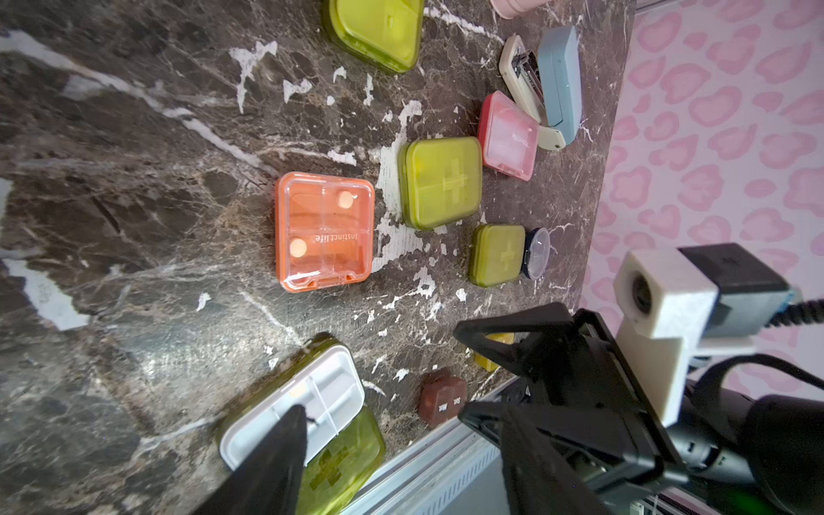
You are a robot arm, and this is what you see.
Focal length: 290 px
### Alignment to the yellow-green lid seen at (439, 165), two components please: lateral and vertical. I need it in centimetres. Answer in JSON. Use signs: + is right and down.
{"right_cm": 3.1, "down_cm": -4.2}

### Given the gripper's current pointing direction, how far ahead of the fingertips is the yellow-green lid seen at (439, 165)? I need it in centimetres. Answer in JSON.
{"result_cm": 18.9}

